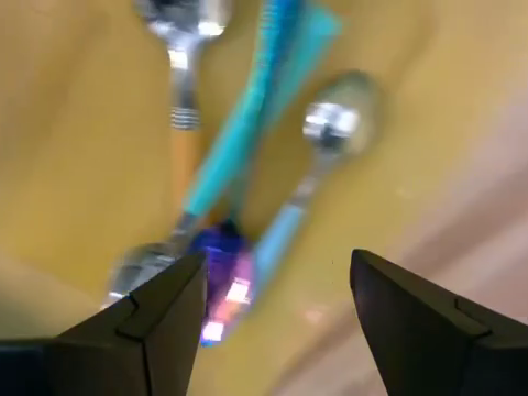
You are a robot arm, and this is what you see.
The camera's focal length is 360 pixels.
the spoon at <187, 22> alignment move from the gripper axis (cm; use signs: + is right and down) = [-3.6, -7.6]
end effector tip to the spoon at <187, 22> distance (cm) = 11.0
